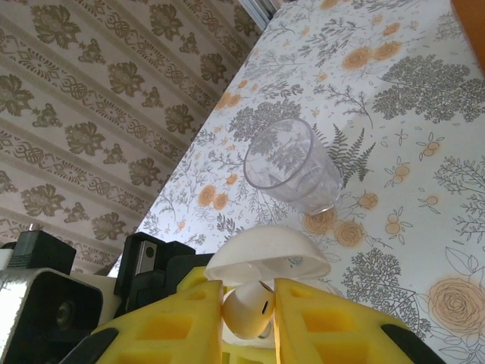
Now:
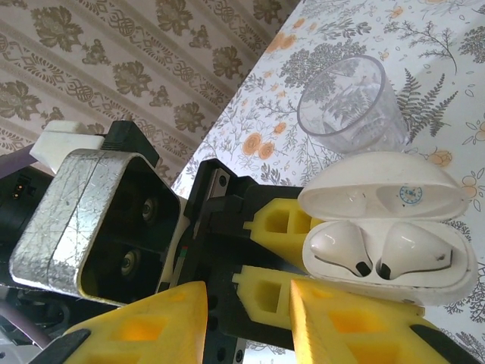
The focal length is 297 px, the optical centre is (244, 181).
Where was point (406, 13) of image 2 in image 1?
[329, 78]
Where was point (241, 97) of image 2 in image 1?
[194, 151]
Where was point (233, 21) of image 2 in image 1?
[183, 82]
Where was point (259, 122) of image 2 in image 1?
[212, 174]
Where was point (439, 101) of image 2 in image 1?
[362, 151]
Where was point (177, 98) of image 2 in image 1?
[132, 155]
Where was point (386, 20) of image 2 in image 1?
[315, 83]
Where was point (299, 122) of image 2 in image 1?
[246, 176]
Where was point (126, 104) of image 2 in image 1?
[79, 163]
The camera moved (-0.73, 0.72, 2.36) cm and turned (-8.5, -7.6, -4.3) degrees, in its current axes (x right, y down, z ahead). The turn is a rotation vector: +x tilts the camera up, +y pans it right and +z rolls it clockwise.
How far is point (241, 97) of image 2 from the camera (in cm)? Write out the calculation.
In image 1: (194, 151)
Lens distortion: small
With the camera's turn undone = (194, 151) rotated by (8.5, 7.6, 4.3) degrees = (237, 104)
Shift in y = 104 - 97 = 7 px, too small to triangulate
Depth by eye ≈ 55.6 cm
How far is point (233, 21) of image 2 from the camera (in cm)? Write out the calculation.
In image 1: (183, 82)
Lens distortion: small
With the camera's turn undone = (183, 82) rotated by (8.5, 7.6, 4.3) degrees = (230, 29)
Shift in y = 29 - 21 = 8 px, too small to triangulate
Depth by eye ≈ 59.6 cm
